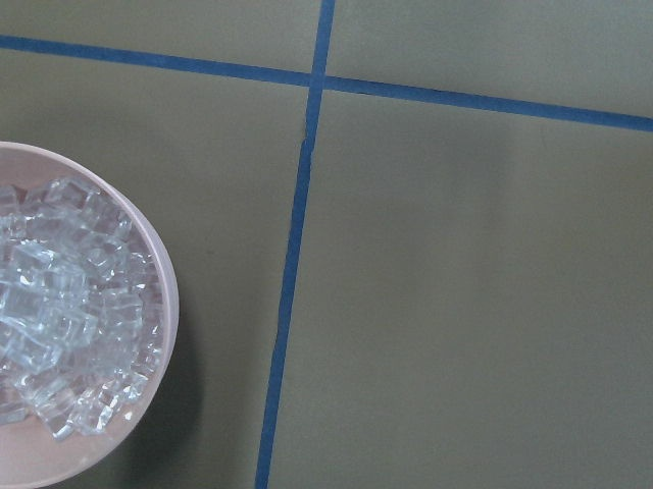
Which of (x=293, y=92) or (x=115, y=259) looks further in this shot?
(x=293, y=92)

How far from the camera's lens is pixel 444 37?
353 millimetres

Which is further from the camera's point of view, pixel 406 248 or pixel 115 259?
pixel 406 248

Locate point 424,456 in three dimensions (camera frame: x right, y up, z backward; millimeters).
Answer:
(74, -164, -362)

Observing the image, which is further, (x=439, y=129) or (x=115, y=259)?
(x=439, y=129)

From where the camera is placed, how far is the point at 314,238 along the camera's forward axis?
0.36 metres

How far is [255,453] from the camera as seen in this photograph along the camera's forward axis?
365 millimetres

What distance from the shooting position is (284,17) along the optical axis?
0.36m

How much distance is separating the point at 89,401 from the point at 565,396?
0.34 meters

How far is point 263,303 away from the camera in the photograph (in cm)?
36.1

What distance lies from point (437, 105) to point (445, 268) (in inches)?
4.85

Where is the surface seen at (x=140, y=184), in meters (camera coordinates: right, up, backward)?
(-0.143, 0.045, -0.361)

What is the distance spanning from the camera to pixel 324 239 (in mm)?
359

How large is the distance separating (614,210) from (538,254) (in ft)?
0.22

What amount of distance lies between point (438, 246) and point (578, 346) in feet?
0.43

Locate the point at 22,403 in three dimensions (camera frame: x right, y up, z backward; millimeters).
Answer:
(-207, -109, -319)

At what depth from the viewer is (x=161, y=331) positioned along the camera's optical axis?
309mm

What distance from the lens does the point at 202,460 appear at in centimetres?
36.6

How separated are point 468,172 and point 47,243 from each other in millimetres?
298

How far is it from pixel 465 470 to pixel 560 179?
0.23 metres

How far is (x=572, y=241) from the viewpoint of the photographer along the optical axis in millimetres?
355
